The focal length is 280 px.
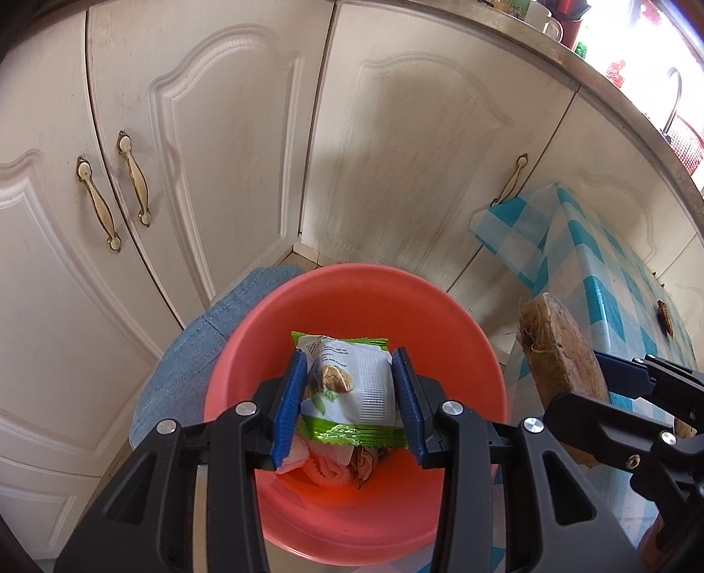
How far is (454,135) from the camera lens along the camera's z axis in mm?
398

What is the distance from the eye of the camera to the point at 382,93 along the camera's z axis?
0.398m

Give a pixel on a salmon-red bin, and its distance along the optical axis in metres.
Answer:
[399, 303], 0.243 metres

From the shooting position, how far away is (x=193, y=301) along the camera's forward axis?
457 millimetres

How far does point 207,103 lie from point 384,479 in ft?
1.655

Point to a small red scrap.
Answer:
(665, 314)

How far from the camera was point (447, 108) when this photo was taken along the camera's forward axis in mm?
369

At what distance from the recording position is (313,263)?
0.806m

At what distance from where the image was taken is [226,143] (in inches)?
13.04

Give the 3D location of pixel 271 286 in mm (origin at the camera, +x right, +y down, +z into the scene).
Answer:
(-69, 0, 228)

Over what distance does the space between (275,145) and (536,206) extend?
470 millimetres

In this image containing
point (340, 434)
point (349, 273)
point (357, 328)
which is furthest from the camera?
point (357, 328)

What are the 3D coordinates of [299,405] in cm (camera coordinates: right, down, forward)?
(-2.0, 4.6, 9.9)

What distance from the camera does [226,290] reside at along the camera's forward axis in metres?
0.555

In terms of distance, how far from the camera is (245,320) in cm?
16.6

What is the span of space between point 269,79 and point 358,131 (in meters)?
0.209

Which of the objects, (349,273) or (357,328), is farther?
(357,328)

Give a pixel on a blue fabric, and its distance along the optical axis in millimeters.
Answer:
(206, 344), 189 millimeters

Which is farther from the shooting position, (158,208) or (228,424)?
(158,208)

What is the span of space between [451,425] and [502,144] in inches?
18.23
